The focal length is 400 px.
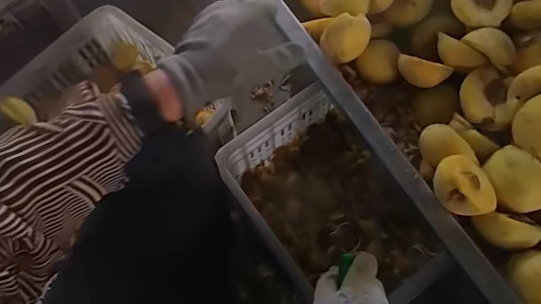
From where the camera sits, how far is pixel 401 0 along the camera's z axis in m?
0.540

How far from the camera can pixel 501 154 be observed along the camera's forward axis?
44.9 centimetres

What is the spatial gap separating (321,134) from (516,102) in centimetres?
38.9

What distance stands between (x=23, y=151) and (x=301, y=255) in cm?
45.9

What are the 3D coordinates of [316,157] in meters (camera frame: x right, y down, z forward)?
(0.089, 0.011, 0.769)

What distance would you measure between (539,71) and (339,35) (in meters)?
0.222

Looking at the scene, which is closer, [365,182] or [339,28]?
[339,28]

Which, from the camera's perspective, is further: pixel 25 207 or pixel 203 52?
pixel 203 52

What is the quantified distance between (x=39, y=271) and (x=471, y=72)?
0.522 metres

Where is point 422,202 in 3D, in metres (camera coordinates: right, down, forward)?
(0.165, 0.055, 0.429)

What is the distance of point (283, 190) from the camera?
0.750m

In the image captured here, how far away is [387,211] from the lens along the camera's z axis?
69.4 centimetres

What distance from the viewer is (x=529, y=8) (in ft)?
1.544

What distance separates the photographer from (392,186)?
0.710 metres

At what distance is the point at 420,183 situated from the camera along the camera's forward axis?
1.455 feet

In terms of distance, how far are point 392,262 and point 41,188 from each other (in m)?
0.559

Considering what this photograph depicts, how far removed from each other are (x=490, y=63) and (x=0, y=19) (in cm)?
90.9

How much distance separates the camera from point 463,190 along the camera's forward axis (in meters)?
0.398

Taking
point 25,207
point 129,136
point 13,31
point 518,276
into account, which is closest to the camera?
point 25,207

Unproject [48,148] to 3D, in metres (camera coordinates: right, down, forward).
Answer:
(-0.184, -0.003, 0.330)

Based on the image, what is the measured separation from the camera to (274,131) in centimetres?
69.9

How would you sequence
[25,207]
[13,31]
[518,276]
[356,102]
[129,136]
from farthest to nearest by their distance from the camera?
[13,31] → [356,102] → [518,276] → [129,136] → [25,207]
